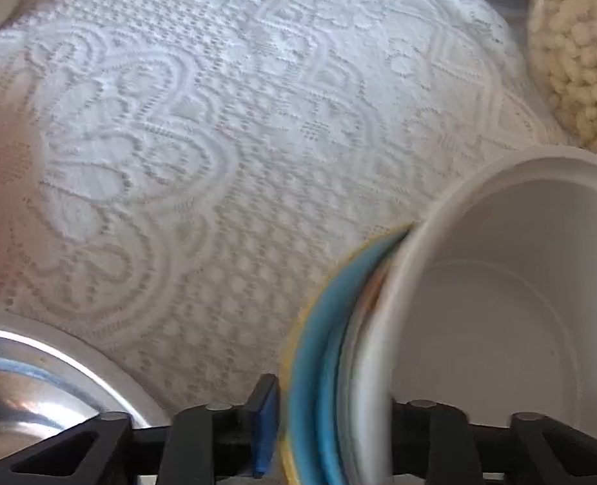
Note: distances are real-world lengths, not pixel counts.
direct distance the spot at [92, 326]–the spot at [379, 228] = 15.7 cm
est. distance the spot at [536, 442] to the spot at [216, 402] = 15.3 cm
sensor-to-spot at [38, 391] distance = 15.4 cm
nearest to cam (the spot at [216, 402]|the spot at [536, 442]) = the spot at [536, 442]
foreground pick, the spot at [92, 326] vs the spot at [202, 83] = the spot at [92, 326]
measured distance the spot at [38, 391] to the spot at [252, 380] = 9.4 cm
camera depth of the spot at [252, 380] = 20.9 cm
